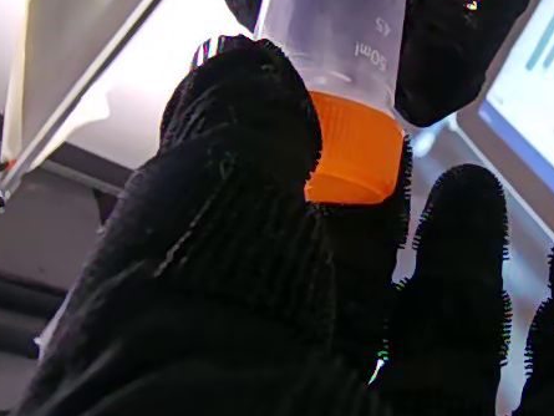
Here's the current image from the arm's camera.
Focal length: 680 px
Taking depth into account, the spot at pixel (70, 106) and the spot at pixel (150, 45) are 20.5 centimeters apart.
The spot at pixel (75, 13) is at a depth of 172.6 centimeters.
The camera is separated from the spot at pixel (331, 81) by 15.4 centimeters.
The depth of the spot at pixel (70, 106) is 148.7 centimeters.
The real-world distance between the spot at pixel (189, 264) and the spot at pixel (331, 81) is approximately 8.8 centimeters.
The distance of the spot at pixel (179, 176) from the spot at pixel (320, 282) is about 2.1 centimeters.
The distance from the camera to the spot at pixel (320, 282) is 8.1 centimeters.
